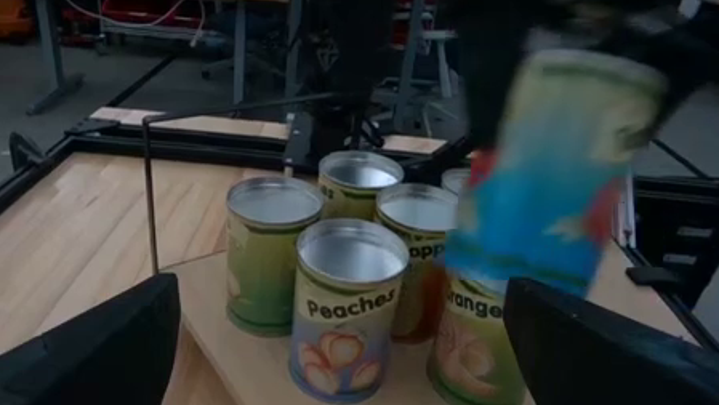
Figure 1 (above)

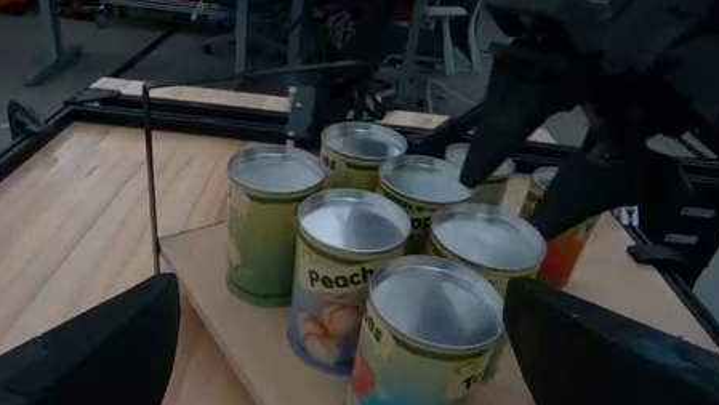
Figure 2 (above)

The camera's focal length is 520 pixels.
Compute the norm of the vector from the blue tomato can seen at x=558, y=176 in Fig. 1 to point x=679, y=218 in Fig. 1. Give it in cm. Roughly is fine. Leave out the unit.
67
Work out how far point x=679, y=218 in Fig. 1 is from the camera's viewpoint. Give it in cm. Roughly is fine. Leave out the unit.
77
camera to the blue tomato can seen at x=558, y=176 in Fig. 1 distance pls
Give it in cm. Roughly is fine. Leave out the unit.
21
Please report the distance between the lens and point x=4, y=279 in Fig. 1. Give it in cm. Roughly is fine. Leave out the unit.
44
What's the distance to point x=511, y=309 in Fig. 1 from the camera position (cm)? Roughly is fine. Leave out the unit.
11
